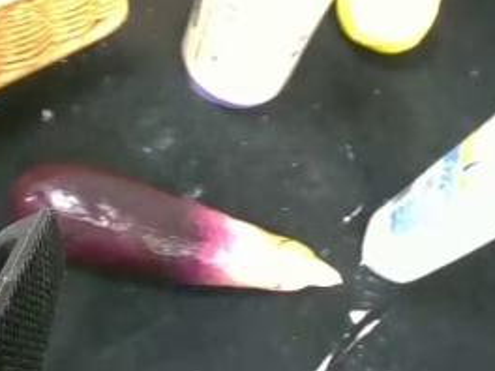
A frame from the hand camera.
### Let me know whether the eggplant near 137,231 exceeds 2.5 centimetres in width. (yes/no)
yes

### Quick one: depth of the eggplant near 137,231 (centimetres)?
~28.1 centimetres

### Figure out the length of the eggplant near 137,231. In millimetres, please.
~155 millimetres

